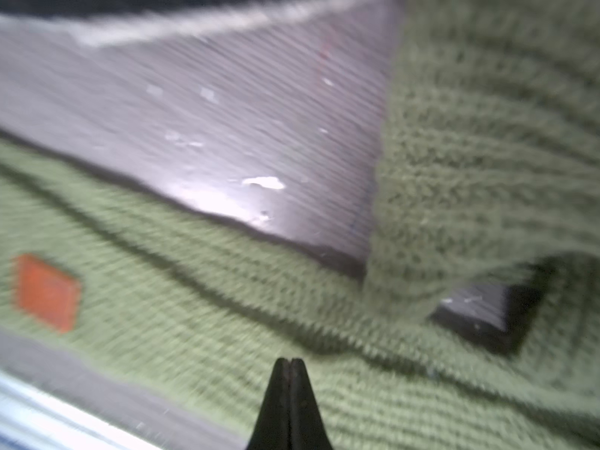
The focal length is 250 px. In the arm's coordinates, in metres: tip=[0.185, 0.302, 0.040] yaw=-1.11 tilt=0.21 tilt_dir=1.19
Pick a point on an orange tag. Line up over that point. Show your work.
Orange tag: at (46, 289)
Going straight down, the gripper lands at: (305, 337)
Gap right in the image ~ -0.119 m
Gap up in the image ~ 0.017 m
Image right, in the arm's axes = (cos(yaw), sin(yaw)) = (cos(-1.11), sin(-1.11)) = (0.445, -0.896)
Image up, in the arm's axes = (-sin(yaw), cos(yaw)) = (0.896, 0.445)
Move = gap right * image right + gap up * image up = -0.119 * (0.445, -0.896) + 0.017 * (0.896, 0.445) = (-0.038, 0.114) m
Target = tip + move = (0.185, 0.302) + (-0.038, 0.114) = (0.147, 0.416) m
Distance to move = sqrt((-0.038)**2 + 0.114**2) = 0.120 m
Lined up to begin with (within 0.02 m)? 0.120 >= 0.02, so no
